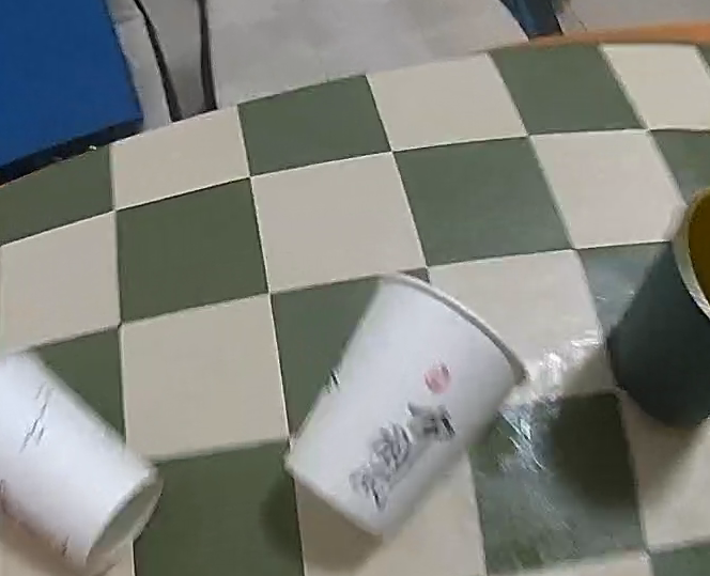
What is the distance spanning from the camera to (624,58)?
411 mm

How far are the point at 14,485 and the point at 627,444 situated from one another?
11.17 inches

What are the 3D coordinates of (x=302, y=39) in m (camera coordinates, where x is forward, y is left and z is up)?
(0.873, 0.054, 0.351)

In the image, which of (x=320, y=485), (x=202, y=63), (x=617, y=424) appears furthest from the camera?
(x=202, y=63)

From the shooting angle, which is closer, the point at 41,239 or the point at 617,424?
the point at 617,424

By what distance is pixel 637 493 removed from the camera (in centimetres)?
28.4

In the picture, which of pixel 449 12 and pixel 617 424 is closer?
pixel 617 424

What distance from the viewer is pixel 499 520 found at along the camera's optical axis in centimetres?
28.1

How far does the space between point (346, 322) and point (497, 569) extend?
0.139 m

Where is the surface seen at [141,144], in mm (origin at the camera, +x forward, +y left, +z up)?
(398, 129, 96)

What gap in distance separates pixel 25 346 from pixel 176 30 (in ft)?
2.666

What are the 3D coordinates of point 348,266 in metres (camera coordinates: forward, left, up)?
(0.344, 0.003, 0.011)

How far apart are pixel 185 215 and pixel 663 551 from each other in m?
0.307

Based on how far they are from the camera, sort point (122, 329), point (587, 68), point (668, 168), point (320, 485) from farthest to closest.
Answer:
1. point (587, 68)
2. point (668, 168)
3. point (122, 329)
4. point (320, 485)

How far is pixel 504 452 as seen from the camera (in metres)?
0.296

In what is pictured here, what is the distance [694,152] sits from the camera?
0.374 meters

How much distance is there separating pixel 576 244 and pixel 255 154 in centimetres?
18.8

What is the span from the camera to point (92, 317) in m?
0.342

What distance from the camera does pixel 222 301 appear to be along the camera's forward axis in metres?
0.340

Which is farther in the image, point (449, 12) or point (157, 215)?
point (449, 12)

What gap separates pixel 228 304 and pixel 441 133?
0.163m

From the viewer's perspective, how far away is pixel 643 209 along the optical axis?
13.94 inches

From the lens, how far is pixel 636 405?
11.93 inches
